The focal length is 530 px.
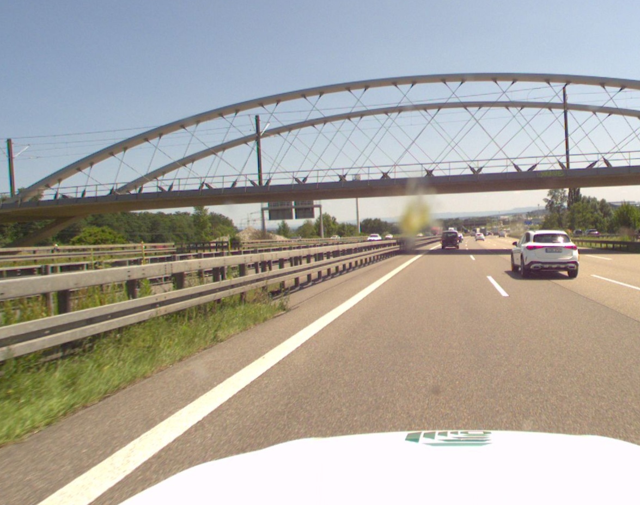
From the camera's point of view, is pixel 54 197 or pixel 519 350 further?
pixel 54 197

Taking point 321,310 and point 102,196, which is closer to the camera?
point 321,310

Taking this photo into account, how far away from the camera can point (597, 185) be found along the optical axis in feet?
143

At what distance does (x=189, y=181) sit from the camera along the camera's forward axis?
48.9 metres

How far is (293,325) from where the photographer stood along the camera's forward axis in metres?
9.31

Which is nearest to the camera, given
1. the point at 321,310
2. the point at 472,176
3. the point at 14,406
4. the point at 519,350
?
the point at 14,406

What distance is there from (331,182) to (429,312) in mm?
35205

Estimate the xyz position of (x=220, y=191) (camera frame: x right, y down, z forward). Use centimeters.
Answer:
(-803, -532, 4908)

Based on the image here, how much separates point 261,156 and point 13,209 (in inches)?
954

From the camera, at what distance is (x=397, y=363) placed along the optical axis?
6207 millimetres

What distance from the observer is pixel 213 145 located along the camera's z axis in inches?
2400

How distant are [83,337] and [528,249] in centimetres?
1289

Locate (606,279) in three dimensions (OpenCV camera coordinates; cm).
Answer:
(906, 90, 1524)

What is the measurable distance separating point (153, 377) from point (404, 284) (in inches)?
413

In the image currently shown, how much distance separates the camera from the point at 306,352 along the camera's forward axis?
7.11m

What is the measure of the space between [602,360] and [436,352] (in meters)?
2.02

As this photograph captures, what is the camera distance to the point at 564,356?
19.7ft

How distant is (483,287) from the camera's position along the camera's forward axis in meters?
14.3

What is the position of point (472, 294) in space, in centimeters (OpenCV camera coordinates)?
(384, 104, 1278)

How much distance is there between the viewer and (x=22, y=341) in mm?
5931

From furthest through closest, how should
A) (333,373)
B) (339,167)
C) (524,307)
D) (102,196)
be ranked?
(102,196) → (339,167) → (524,307) → (333,373)

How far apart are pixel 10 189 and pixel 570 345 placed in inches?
2780

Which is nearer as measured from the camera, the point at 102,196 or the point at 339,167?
the point at 339,167
